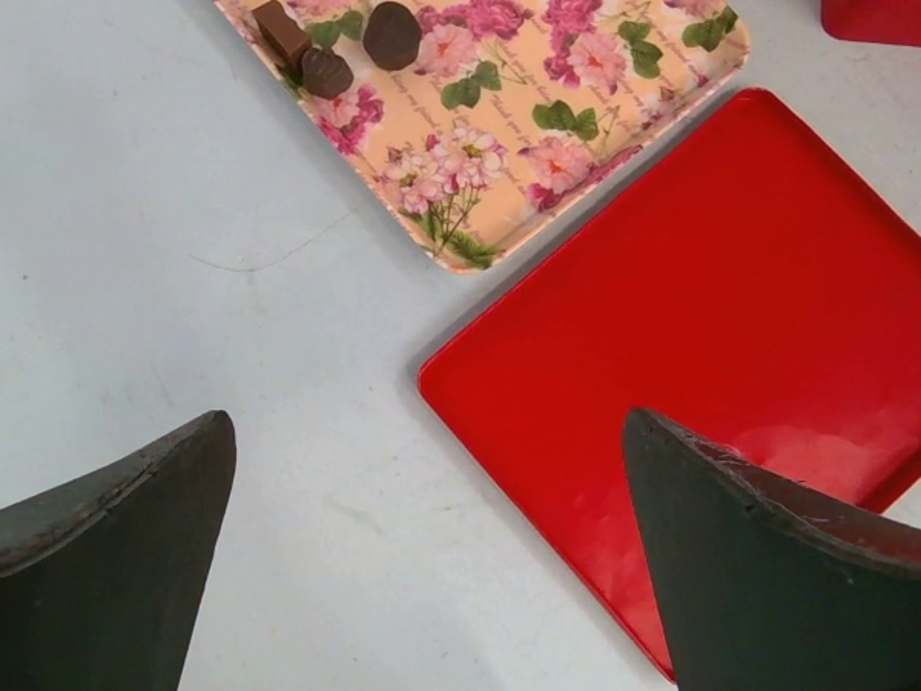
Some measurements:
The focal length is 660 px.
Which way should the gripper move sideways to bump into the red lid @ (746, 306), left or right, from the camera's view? Right
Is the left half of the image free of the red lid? Yes
